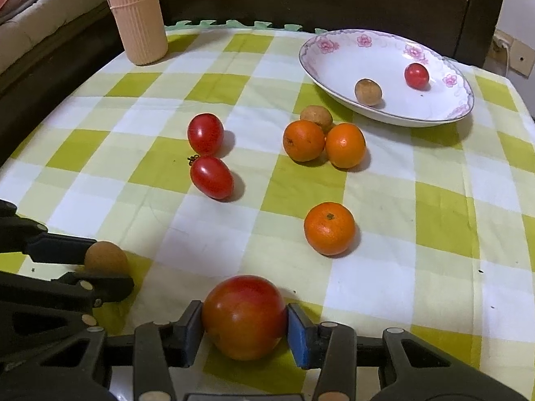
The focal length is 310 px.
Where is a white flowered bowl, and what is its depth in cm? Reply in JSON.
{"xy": [337, 59], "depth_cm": 28.9}
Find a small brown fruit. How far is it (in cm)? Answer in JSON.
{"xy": [366, 90], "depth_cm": 23.4}
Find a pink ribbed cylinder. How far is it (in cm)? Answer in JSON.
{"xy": [142, 46], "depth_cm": 31.4}
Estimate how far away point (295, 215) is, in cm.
20.9
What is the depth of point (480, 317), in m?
0.153
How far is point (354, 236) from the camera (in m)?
0.180
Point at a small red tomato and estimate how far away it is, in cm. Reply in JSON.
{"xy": [205, 127], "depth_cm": 22.7}
